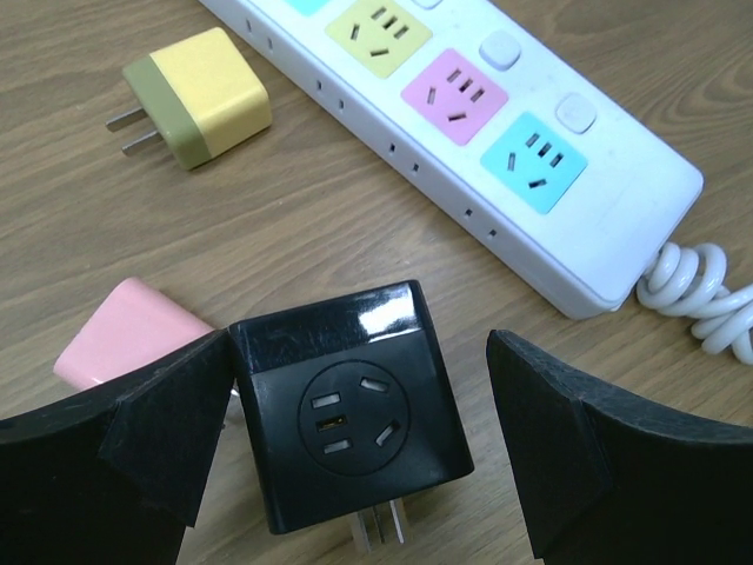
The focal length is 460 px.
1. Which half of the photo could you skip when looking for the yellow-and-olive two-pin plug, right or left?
Right
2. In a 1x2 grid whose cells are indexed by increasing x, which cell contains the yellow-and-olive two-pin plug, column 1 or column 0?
Column 0
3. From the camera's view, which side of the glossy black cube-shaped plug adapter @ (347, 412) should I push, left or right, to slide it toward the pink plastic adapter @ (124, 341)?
Right
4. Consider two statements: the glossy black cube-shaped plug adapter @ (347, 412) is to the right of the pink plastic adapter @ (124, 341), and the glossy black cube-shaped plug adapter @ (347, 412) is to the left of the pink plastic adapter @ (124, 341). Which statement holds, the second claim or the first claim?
The first claim
